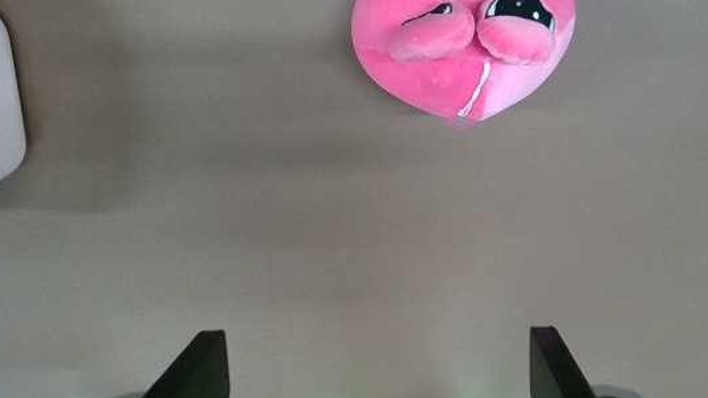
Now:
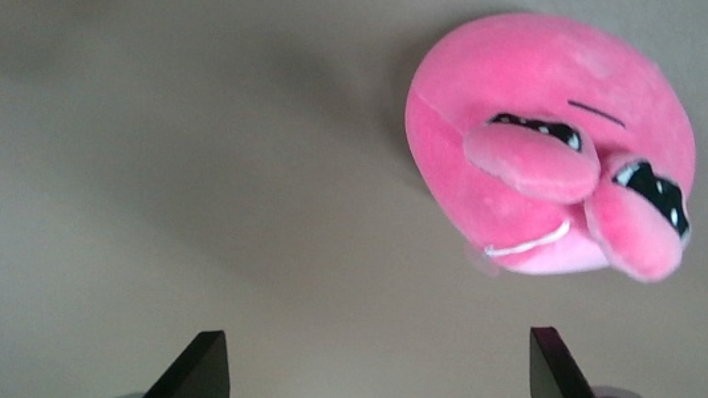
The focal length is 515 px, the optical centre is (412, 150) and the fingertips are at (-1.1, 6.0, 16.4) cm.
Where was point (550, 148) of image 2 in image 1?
[430, 21]
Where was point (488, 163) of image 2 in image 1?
[404, 53]
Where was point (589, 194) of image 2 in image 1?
[474, 33]
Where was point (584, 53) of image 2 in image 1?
out of view
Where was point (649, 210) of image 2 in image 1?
[514, 20]
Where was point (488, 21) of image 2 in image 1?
out of view
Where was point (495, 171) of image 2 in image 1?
[410, 55]
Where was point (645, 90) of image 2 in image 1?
out of view
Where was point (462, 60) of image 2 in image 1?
[368, 7]
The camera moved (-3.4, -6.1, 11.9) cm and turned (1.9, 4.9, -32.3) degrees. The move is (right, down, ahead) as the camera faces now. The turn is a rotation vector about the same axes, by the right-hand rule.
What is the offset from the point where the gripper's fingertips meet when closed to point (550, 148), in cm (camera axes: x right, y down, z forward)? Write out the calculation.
In image 1: (430, 21)
Lens distortion: small
With the camera's turn undone = (430, 21) rotated by (-1.9, -4.9, 32.3) degrees = (449, 56)
Shift in x = 449 - 550 = -101 px
Pixels from centre = 449 - 412 = 37 px
Depth = (focal length * move right - pixels from centre * move ahead) / shift = (515 * (-3.4) - 37 * 11.9) / (-101) = (-1751 - 440.3) / (-101) = -2191.3 / (-101) = 21.7 cm
Right of the camera = (x - centre x) * depth / focal length = (550 - 412) * 21.7 / 515 = 5.8 cm
Down from the camera = (y - centre y) * depth / focal length = (148 - 150) * 21.7 / 515 = -0.1 cm
From the fingertips = (right, down, depth) - fingertips = (5.8, -0.1, 21.7) - (-1.1, 6.0, 16.4) = (6.9, -6.1, 5.3) cm
Between the fingers? no
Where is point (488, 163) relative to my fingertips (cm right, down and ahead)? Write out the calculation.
In image 1: (404, 53)
Lens distortion: small
With the camera's turn undone = (404, 53) rotated by (-1.9, -4.9, 32.3) degrees = (411, 68)
Shift in y = 68 - 163 = -95 px
Pixels from centre = 68 - 150 = -82 px
Depth = (focal length * move down - pixels from centre * move ahead) / shift = (515 * (-6.1) - (-82) * 11.9) / (-95) = (-3141.5 - (-975.8)) / (-95) = -2165.7 / (-95) = 22.8 cm
Right of the camera = (x - centre x) * depth / focal length = (488 - 412) * 22.8 / 515 = 3.4 cm
Down from the camera = (y - centre y) * depth / focal length = (163 - 150) * 22.8 / 515 = 0.6 cm
From the fingertips = (right, down, depth) - fingertips = (3.4, 0.6, 22.8) - (-1.1, 6.0, 16.4) = (4.5, -5.4, 6.4) cm
Between the fingers? no
